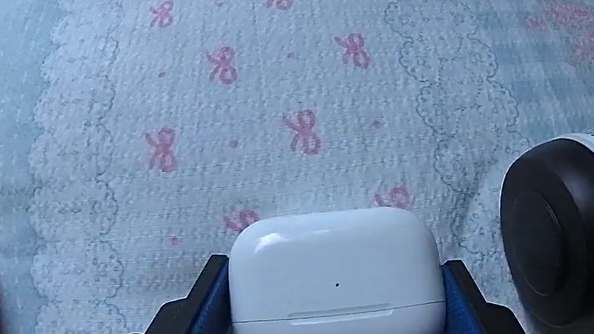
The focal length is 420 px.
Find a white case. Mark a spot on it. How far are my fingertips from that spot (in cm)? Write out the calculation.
Where the fingertips would meet: pixel (339, 271), depth ≈ 13.1 cm
White case: pixel (324, 289), depth ≈ 10.1 cm
Ahead = object depth - fingertip depth = 10.1 - 13.1 = -3.0 cm
Right of the fingertips ≈ -0.3 cm
Down from the fingertips ≈ -0.3 cm
Distance = √(ahead² + right² + down²) = √((-3.0)² + (-0.3)² + (-0.3)²) = 3.0 cm
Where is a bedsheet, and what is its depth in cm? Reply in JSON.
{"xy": [178, 24], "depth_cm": 14.8}
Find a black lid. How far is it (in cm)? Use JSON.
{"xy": [568, 243], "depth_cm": 8.6}
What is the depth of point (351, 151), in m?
0.132
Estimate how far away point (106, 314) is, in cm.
10.7
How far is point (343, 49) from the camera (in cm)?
14.7
